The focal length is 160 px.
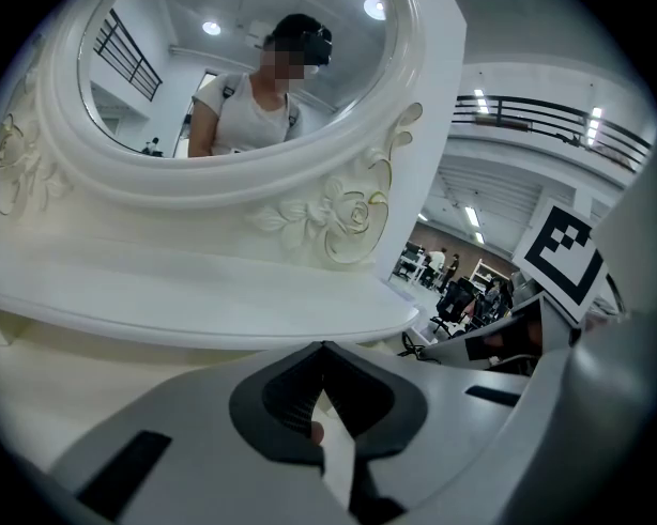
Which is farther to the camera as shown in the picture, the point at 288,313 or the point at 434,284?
the point at 434,284

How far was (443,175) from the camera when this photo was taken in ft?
8.260

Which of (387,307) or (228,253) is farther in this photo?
(387,307)

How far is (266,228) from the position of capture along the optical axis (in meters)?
0.185

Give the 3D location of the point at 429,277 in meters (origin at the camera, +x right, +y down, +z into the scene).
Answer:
(2.593, 0.386, 3.785)

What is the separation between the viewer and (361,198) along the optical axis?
8.63 inches

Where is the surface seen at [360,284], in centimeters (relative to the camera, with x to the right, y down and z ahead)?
(5.1, 3.7, 25.9)

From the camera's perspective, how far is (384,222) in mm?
270

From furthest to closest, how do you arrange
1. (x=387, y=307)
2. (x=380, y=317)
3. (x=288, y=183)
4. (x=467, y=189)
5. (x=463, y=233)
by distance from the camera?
(x=463, y=233)
(x=467, y=189)
(x=387, y=307)
(x=380, y=317)
(x=288, y=183)

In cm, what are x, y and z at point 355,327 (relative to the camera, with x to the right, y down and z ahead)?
(2.7, 6.4, 15.1)

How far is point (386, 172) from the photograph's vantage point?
0.226 m

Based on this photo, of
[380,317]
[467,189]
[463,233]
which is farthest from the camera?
[463,233]

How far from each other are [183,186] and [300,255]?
6.25 inches

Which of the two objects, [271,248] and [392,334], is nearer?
[392,334]

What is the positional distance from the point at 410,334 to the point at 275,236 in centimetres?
24.2

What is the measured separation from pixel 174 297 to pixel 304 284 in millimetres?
133

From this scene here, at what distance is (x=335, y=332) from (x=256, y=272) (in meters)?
0.111

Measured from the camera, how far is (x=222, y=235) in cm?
16.2

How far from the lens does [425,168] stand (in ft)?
1.059

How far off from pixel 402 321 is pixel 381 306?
35mm

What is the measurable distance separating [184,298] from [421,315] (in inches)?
14.44

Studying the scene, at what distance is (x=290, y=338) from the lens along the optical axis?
0.367 ft

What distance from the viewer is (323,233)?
8.80 inches
